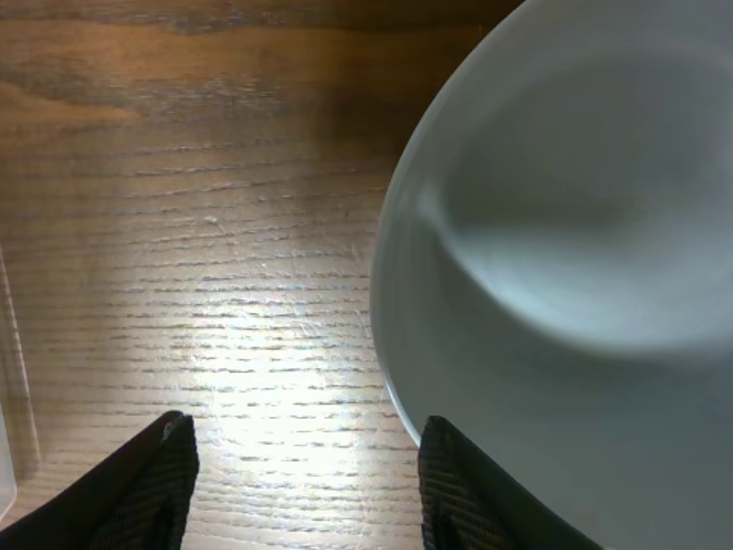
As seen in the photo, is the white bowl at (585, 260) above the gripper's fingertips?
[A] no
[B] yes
B

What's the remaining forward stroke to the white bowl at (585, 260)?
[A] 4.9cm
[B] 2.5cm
A

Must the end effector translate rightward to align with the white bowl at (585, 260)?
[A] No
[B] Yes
B

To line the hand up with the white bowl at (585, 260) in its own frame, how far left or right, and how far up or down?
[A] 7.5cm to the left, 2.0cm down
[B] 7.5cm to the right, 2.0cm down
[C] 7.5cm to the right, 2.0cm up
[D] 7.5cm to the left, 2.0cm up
C

